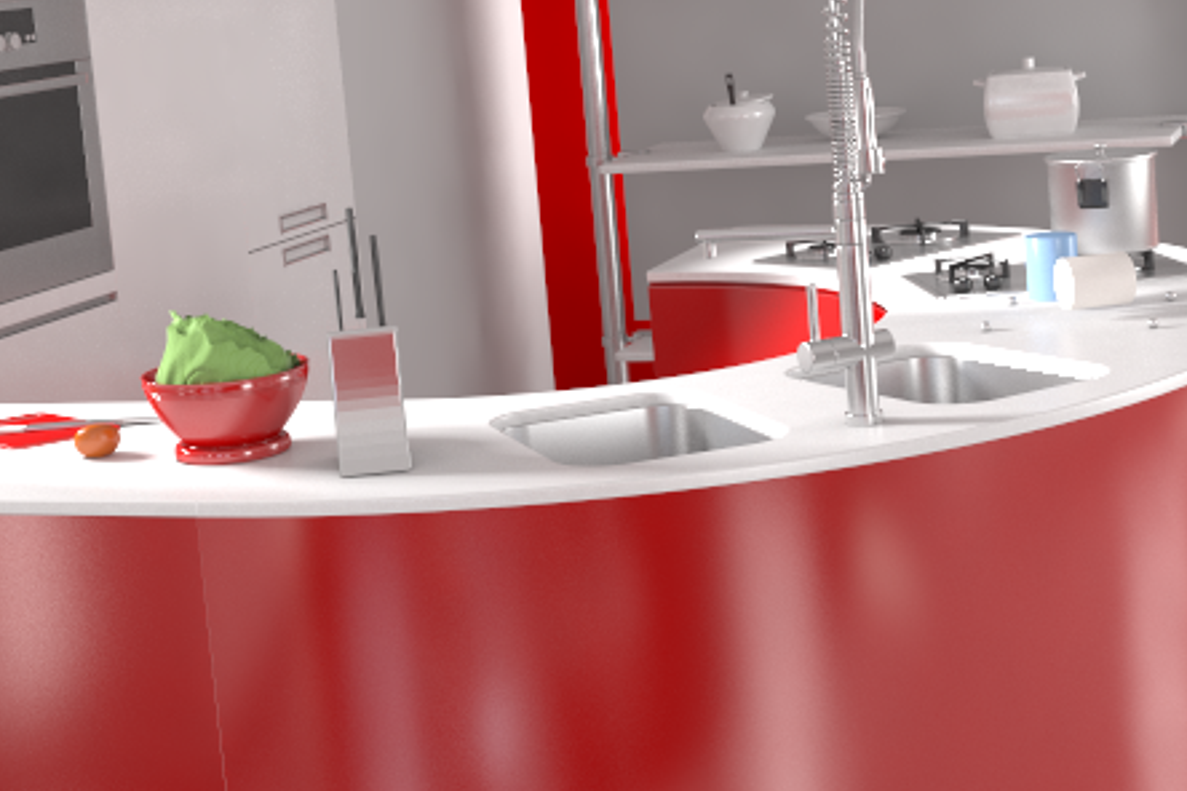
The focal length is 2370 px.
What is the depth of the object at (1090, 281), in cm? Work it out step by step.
Edge pixels: (1053, 285), (1138, 278)
Real span ≈ 13.0 cm
Span in the image = √((1138 − 1053)² + (285 − 278)²) = 85 px
Depth = focal length × real span / span in the image = 2370 × 13.0 / 85 = 362.5 cm
